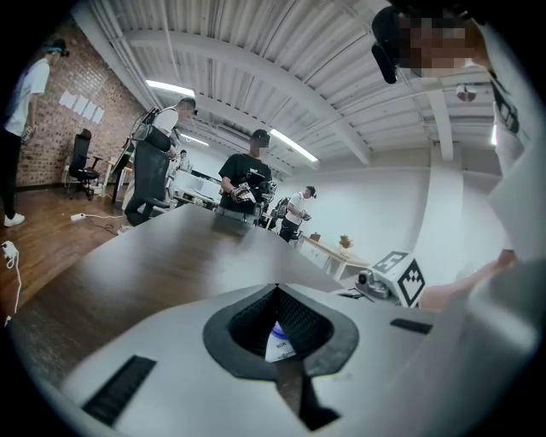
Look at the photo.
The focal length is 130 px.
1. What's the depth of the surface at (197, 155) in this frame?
457 centimetres
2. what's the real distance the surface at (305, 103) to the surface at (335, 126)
63 centimetres
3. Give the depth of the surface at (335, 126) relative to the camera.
179 centimetres
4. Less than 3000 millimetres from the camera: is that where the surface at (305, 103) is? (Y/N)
Y
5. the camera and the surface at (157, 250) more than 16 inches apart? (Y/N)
N
